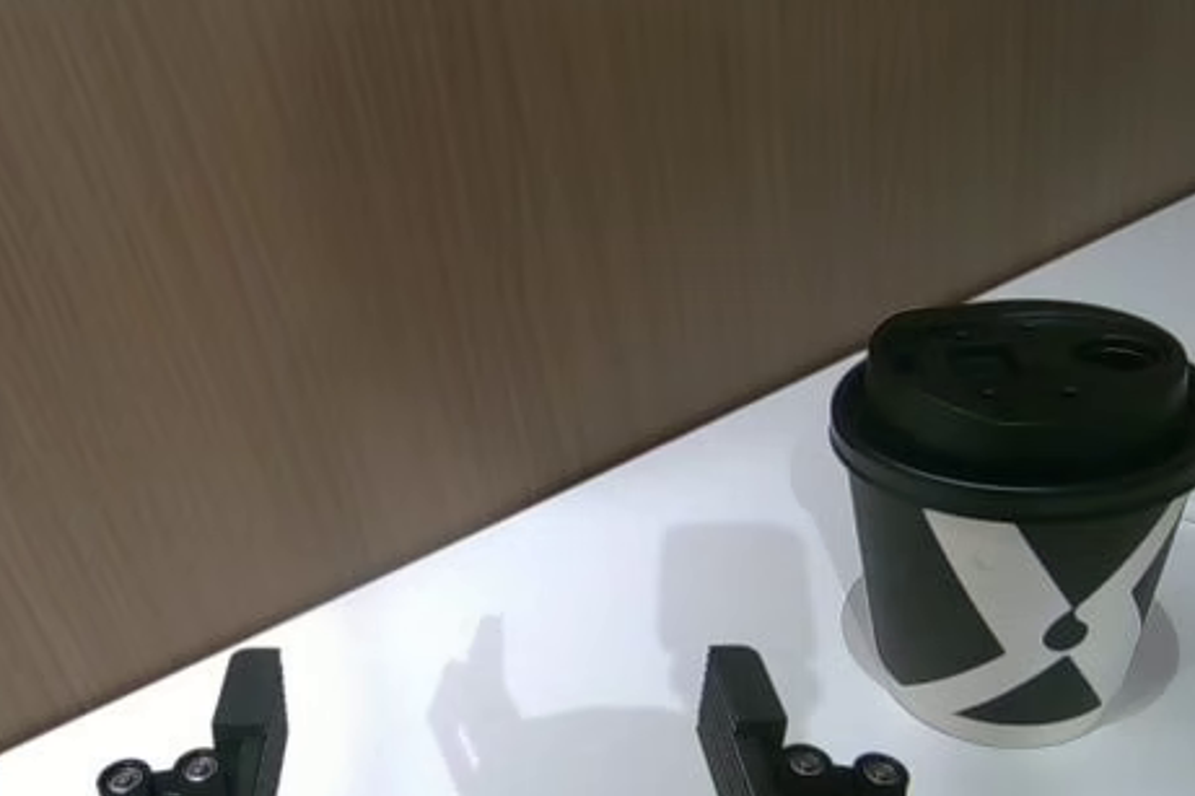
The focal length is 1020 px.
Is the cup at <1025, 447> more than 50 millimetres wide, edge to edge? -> yep
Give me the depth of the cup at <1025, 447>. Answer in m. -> 0.222 metres
